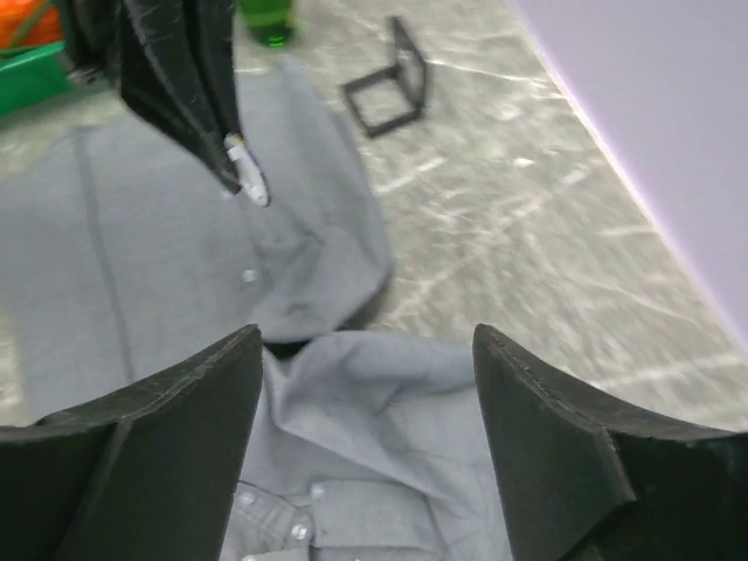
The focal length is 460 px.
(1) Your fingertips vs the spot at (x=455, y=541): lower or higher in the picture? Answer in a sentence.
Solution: The fingertips are higher in the picture.
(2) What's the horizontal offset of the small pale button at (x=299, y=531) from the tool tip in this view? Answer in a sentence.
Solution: The off-center distance of the small pale button at (x=299, y=531) from the gripper centerline is 6.3 cm left.
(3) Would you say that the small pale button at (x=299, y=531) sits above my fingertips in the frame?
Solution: No.
